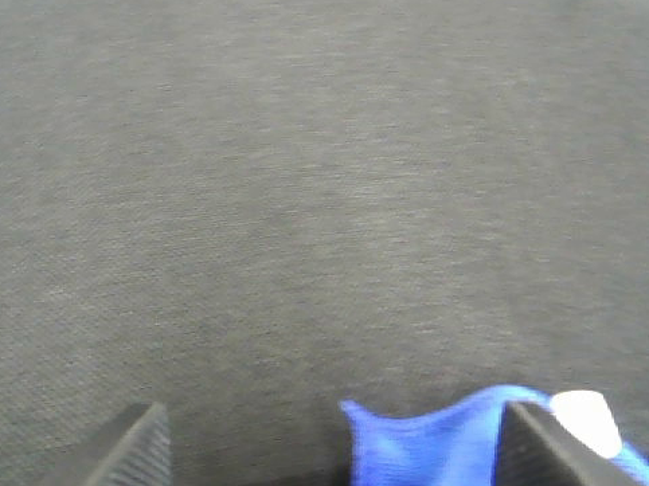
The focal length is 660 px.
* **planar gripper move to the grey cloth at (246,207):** Left: 2.8 centimetres; up: 1.2 centimetres
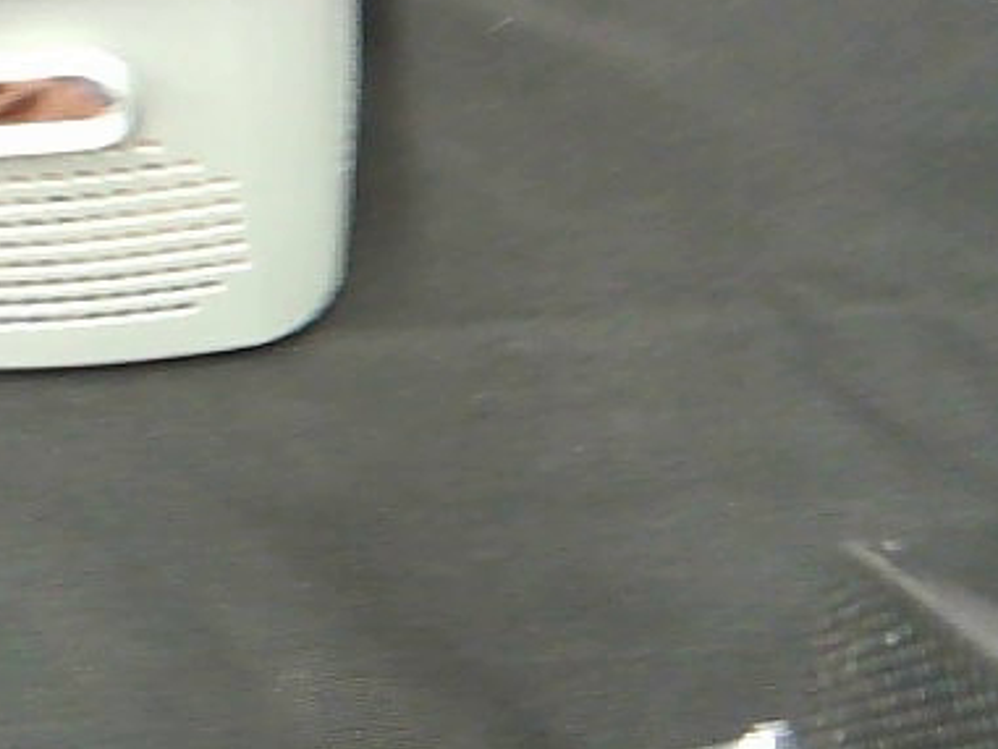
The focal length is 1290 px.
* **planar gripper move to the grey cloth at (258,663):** Left: 1.3 centimetres; down: 18.1 centimetres
